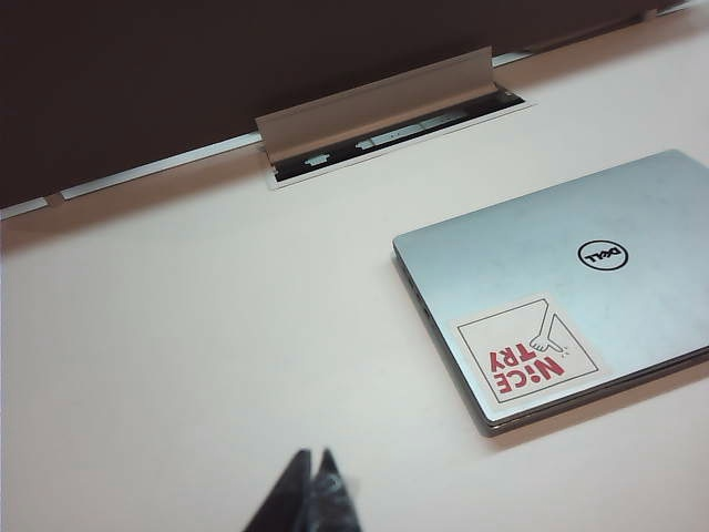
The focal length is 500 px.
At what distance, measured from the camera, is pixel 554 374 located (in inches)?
14.38

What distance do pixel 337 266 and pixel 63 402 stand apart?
0.927ft

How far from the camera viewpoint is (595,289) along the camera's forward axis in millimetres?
416

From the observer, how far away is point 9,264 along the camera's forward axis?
2.138 ft

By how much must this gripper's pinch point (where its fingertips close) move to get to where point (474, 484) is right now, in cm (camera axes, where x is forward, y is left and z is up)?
(24.2, -8.3, -10.7)

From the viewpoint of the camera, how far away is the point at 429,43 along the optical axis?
75.5 centimetres

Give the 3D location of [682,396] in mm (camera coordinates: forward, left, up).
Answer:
(356, -225, -91)

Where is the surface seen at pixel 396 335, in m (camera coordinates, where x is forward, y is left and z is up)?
(0.446, -0.028, -0.060)

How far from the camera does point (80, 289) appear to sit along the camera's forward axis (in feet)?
1.908

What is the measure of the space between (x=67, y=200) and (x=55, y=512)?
0.518 meters

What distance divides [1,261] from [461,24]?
718 mm

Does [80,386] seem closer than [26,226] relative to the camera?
Yes

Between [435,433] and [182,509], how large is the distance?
190 mm

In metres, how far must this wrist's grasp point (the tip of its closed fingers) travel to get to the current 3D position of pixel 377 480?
0.280

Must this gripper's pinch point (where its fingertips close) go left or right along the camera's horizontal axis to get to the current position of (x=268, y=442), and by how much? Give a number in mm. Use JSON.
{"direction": "left", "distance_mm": 64}

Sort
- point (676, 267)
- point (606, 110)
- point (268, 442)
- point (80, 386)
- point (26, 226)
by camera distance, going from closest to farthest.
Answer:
point (268, 442)
point (676, 267)
point (80, 386)
point (606, 110)
point (26, 226)

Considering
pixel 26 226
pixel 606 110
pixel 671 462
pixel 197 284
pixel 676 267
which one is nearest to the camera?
pixel 671 462

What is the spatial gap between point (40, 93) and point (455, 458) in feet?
2.150

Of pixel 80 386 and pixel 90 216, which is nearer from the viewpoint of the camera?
pixel 80 386

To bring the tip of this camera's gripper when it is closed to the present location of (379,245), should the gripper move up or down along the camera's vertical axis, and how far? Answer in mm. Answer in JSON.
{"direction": "up", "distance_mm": 62}

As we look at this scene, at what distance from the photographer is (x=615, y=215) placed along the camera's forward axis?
1.568 feet

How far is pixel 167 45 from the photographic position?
646 mm

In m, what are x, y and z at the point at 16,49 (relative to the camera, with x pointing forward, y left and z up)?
(0.594, 0.413, 0.259)

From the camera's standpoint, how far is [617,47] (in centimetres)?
80.7

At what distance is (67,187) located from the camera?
733 millimetres

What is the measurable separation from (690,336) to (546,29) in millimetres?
615

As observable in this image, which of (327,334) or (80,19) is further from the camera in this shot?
(80,19)
